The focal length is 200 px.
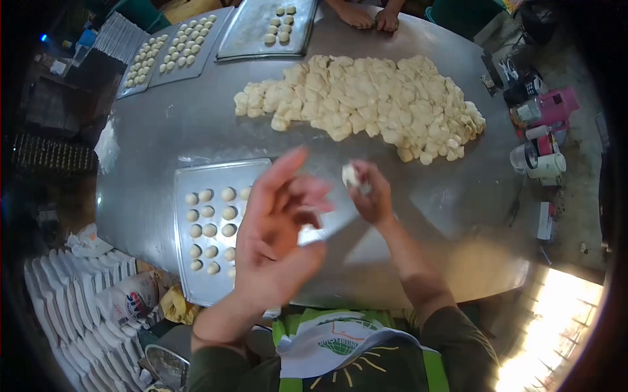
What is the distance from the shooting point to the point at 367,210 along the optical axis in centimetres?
39.4

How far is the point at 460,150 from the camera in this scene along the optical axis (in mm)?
498

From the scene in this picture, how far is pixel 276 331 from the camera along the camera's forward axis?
495 millimetres

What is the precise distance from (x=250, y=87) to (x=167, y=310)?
1762 millimetres

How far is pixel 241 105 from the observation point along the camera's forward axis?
0.53 metres

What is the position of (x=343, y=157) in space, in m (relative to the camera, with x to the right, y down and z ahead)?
(0.097, -0.114, 0.540)

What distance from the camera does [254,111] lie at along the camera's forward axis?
0.54m

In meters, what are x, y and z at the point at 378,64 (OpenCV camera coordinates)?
(0.218, -0.418, 0.493)

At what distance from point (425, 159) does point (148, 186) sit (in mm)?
956

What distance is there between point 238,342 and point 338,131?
53.7cm

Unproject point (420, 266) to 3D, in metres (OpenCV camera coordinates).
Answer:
(0.242, 0.145, 0.366)

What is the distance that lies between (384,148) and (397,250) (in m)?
0.29

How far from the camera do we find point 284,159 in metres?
0.17

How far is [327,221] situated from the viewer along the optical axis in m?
0.56

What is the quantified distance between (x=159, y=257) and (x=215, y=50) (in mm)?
816

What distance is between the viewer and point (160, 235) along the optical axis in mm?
580

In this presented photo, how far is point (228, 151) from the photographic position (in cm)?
56.0

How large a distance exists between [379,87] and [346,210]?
0.36 meters
